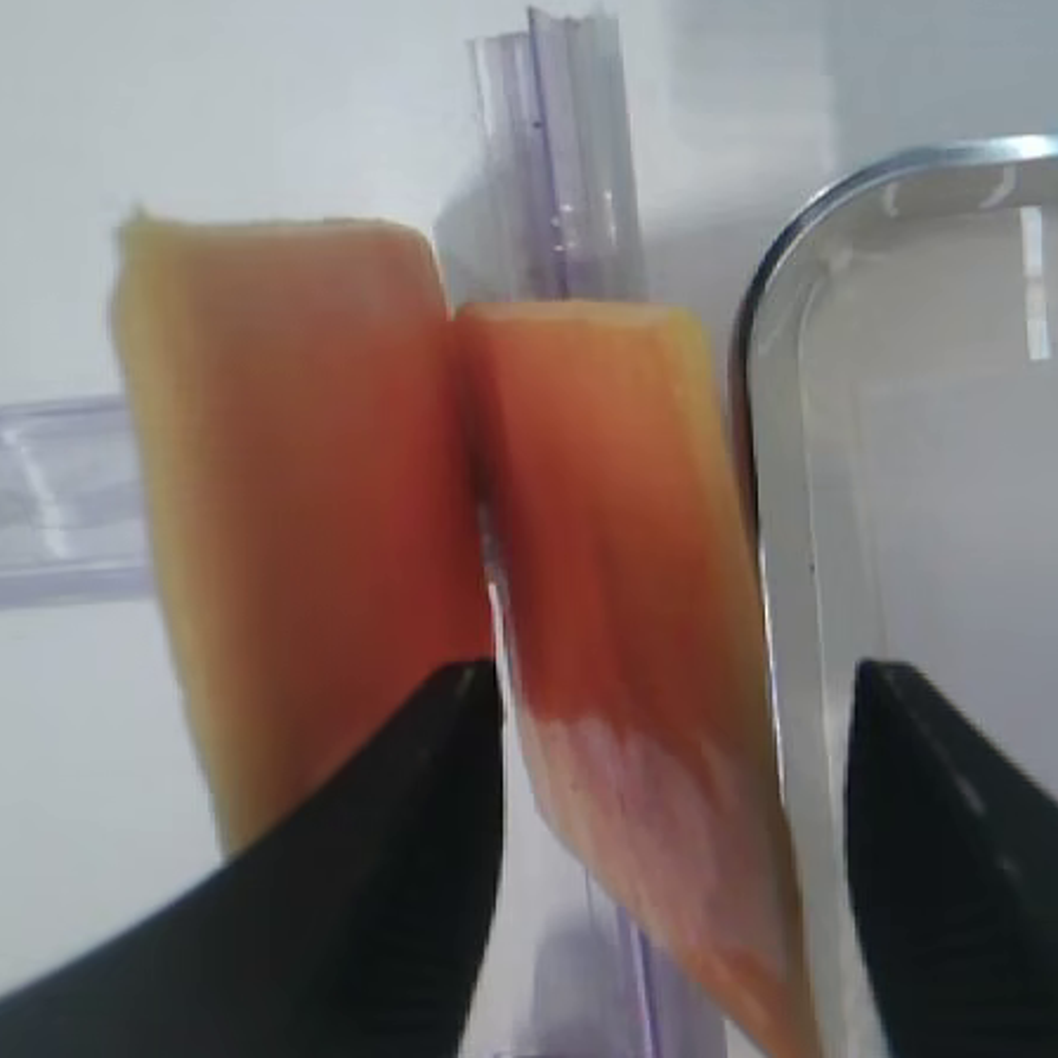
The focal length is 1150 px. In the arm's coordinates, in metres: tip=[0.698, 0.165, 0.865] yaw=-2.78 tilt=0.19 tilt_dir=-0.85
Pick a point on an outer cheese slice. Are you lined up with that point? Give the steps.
Outer cheese slice: pixel (289, 565)
Where the gripper would land: (676, 706)
Error right in the picture ≈ -0.036 m
Error up in the picture ≈ 0.018 m
Picture right, in the arm's axes = (cos(yaw), sin(yaw)) = (cos(-2.78), sin(-2.78)) = (-0.935, -0.354)
Picture up, in the arm's axes = (-sin(yaw), cos(yaw)) = (0.354, -0.935)
Move = error right · picture right + error up · picture up = -0.036 · (-0.935, -0.354) + 0.018 · (0.354, -0.935) = (0.040, -0.004) m
Goal = tip + move = (0.698, 0.165) + (0.040, -0.004) = (0.738, 0.161) m
Length of the move = √(0.040² + (-0.004)²) = 0.040 m
Lined up (within 0.02 m)? 0.040 ≥ 0.02, so no
